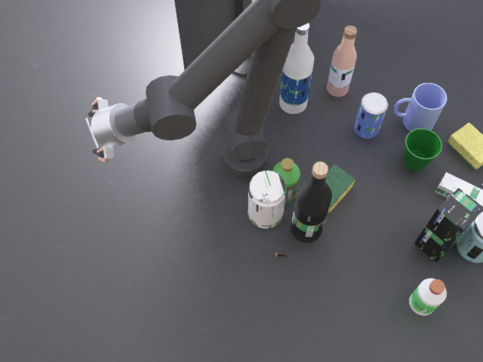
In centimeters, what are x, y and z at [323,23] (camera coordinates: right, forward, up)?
(24.2, 174.6, 46.5)

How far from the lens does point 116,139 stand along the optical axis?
3.995 feet

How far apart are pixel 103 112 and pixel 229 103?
0.469 m

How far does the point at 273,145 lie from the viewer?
1551 millimetres

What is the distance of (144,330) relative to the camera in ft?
4.345

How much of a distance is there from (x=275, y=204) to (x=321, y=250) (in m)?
0.184

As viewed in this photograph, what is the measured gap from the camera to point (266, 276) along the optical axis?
1382 mm

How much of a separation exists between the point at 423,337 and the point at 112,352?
0.690m

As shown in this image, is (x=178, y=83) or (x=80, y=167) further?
(x=80, y=167)

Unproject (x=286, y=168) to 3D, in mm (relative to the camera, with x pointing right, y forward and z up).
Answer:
(103, 1356, 29)

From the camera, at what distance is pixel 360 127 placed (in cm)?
152.7

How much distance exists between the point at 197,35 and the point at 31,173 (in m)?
0.554

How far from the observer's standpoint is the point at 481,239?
4.268 ft

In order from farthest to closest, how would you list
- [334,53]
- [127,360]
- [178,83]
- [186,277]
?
[334,53]
[186,277]
[127,360]
[178,83]

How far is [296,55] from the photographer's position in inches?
55.45

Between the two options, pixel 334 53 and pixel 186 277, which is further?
pixel 334 53

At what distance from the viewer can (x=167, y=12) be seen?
69.71 inches
